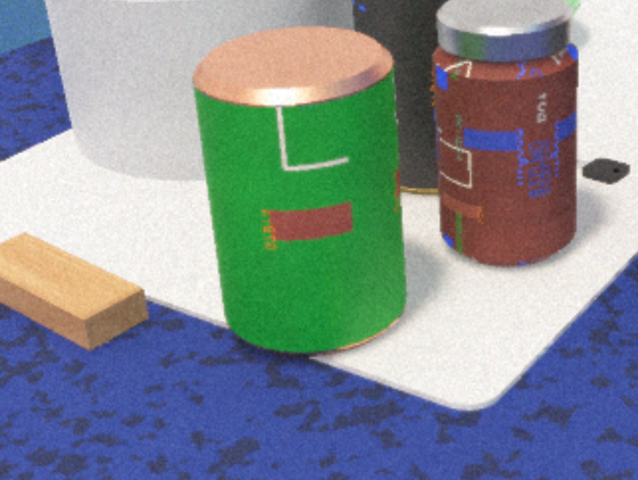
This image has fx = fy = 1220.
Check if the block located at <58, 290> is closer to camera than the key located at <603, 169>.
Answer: yes
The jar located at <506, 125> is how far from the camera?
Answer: I'd estimate 48.2cm.
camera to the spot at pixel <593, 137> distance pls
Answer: I'd say 62.8cm.
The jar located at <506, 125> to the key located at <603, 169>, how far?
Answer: 12.3cm or so.
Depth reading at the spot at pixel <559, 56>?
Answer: It's roughly 48.1cm from the lens.
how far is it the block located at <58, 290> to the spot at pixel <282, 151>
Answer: That's roughly 13.1cm.
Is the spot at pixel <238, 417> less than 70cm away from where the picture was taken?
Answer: yes
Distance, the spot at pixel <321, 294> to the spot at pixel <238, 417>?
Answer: Around 5.3cm.
